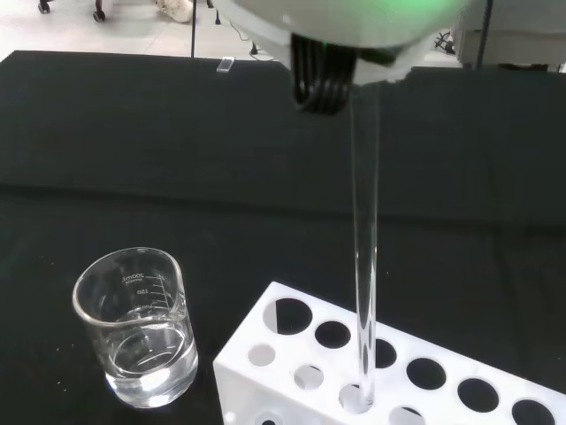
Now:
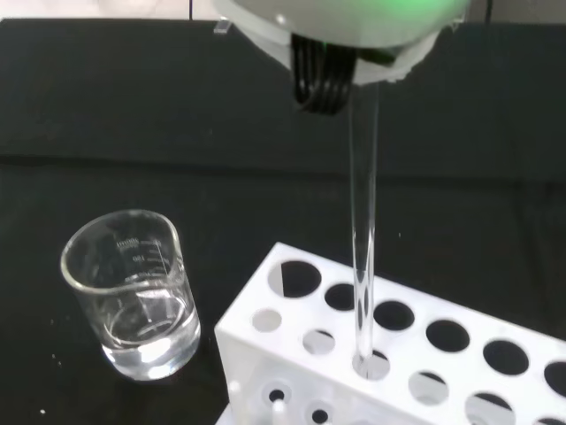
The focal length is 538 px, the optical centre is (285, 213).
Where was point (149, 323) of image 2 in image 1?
[150, 353]
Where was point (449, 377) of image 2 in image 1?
[426, 413]
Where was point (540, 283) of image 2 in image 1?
[517, 323]
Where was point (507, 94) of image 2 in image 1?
[491, 140]
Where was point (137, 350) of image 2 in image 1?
[138, 379]
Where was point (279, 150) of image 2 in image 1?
[276, 188]
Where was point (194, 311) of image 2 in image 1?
[192, 343]
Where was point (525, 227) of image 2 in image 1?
[505, 268]
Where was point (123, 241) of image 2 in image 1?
[129, 276]
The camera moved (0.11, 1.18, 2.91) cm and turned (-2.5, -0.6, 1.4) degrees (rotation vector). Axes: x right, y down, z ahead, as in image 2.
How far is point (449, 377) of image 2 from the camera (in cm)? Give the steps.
Same point in image 1: (426, 413)
Lens distortion: small
Without the rotation = (426, 413) rotated by (2.5, 0.6, -1.4) degrees = (434, 384)
Disparity in x = 434 − 449 = -15 px
Pixels from centre = 434 − 285 = 149 px
Depth = (focal length × move right − pixels from centre × move ahead) / disparity = (538 × 0.11 − 149 × 2.91) / (-15) = (59.18 − 433.59) / (-15) = -374.41 / (-15) = 25.0 cm
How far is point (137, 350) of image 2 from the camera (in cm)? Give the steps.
Same point in image 1: (138, 379)
Lens distortion: small
Without the rotation = (138, 379) rotated by (2.5, 0.6, -1.4) degrees = (150, 357)
Disparity in x = 150 − 137 = 13 px
Pixels from centre = 150 − 285 = -135 px
Depth = (focal length × move right − pixels from centre × move ahead) / disparity = (538 × 0.11 − (-135) × 2.91) / 13 = (59.18 − (-392.85)) / 13 = 452.03 / 13 = 34.8 cm
